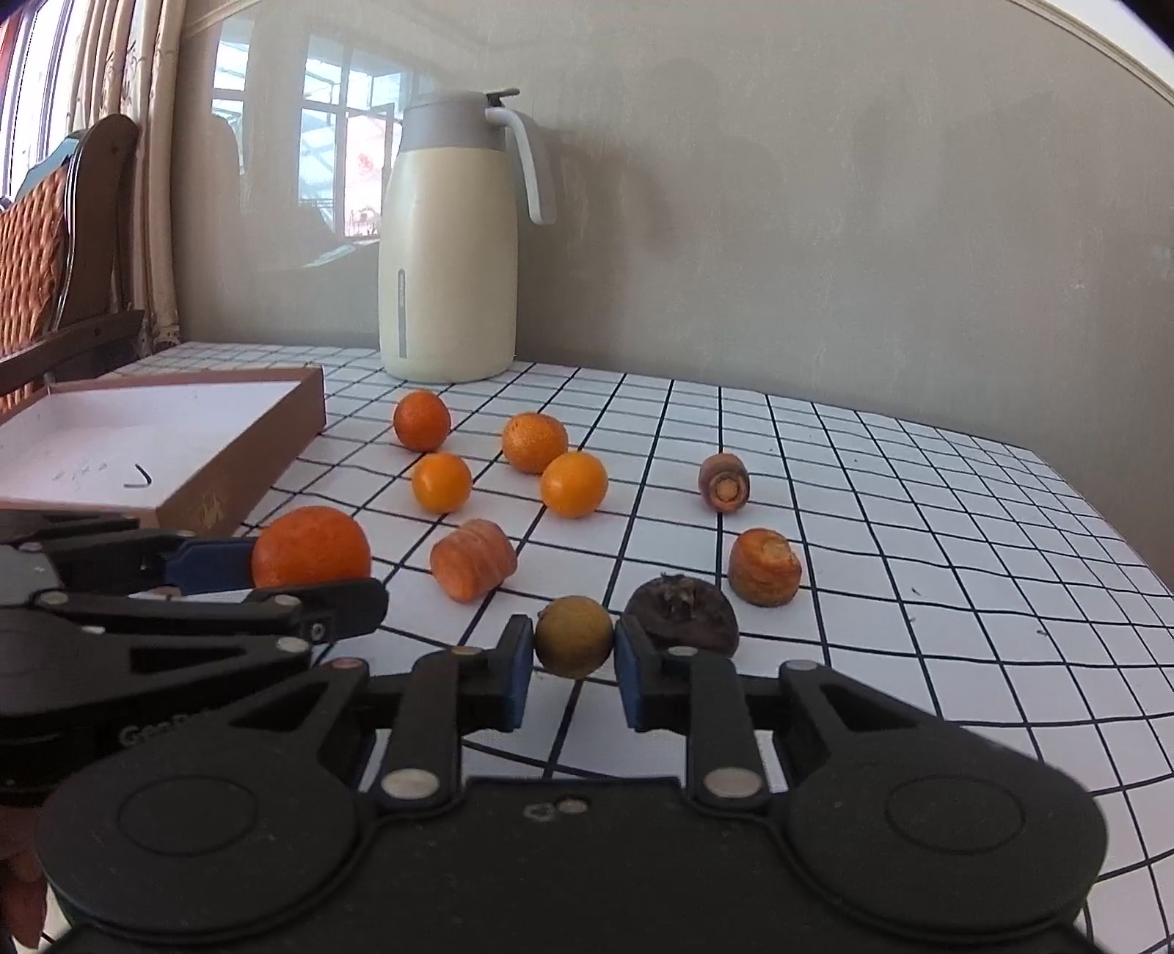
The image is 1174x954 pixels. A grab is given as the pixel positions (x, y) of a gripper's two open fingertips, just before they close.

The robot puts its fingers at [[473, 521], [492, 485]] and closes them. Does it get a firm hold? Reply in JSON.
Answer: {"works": false, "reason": "slips"}

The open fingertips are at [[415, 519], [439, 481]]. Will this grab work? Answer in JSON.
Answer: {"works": true}

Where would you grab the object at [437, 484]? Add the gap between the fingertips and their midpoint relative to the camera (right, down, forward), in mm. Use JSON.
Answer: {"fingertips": [[397, 491], [493, 502]], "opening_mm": 55, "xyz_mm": [-69, -2, 289]}

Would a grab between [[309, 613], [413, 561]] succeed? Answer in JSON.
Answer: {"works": false, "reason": "misses"}

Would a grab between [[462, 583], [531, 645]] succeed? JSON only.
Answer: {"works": false, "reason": "finger_hits_object"}

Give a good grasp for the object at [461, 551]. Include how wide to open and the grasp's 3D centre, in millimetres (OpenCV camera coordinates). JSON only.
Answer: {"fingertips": [[425, 605], [527, 556]], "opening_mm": 54, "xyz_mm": [-40, 34, 229]}

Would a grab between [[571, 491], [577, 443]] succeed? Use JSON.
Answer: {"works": false, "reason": "finger_hits_object"}

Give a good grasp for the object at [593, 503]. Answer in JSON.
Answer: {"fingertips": [[514, 518], [628, 487]]}

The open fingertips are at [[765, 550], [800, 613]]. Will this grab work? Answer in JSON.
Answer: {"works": true}

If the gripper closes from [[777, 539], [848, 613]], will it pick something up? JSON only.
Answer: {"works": false, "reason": "misses"}

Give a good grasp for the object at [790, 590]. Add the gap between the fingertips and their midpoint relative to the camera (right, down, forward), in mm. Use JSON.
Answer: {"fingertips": [[685, 576], [828, 581]], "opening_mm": 71, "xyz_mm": [85, 37, 239]}

